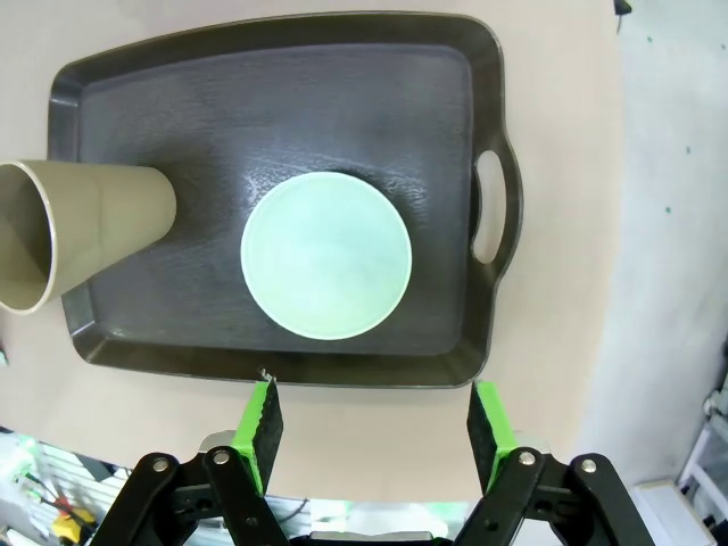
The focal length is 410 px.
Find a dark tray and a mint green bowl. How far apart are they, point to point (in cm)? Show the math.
Dark tray: pixel (388, 99), depth: about 28.8 cm
Mint green bowl: pixel (324, 245), depth: about 28.2 cm
Gap across the image: about 12.0 cm
Depth gap = 28.8 - 28.2 = 0.6 cm
Total distance = sqrt(gap across the image^2 + depth gap^2) = sqrt(12.0^2 + 0.6^2) = 12.0 cm
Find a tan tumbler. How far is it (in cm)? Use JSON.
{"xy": [74, 218], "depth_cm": 17.6}
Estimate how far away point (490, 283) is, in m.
0.301
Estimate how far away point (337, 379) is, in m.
0.329
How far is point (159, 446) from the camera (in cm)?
39.2
